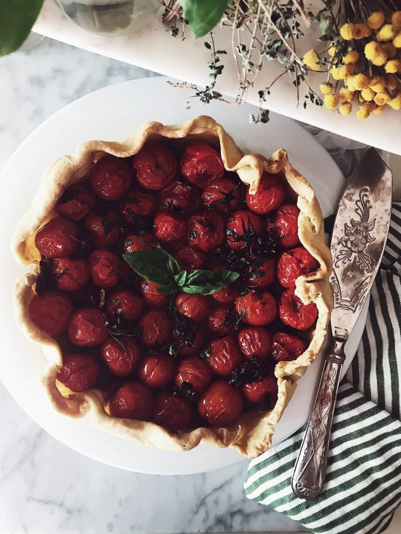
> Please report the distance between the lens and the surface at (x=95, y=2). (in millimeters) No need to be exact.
Roughly 471 millimeters.
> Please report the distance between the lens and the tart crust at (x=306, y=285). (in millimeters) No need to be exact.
Roughly 530 millimeters.
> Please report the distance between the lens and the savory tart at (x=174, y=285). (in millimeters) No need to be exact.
Roughly 536 millimeters.
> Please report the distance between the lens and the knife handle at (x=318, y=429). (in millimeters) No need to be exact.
Roughly 619 millimeters.
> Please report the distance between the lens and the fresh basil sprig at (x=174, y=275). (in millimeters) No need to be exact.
Roughly 537 millimeters.
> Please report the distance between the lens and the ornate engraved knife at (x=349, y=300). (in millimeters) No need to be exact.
Roughly 598 millimeters.
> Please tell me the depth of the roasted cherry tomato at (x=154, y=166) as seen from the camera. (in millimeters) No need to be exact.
Roughly 545 millimeters.
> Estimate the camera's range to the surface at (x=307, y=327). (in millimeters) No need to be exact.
Roughly 557 millimeters.
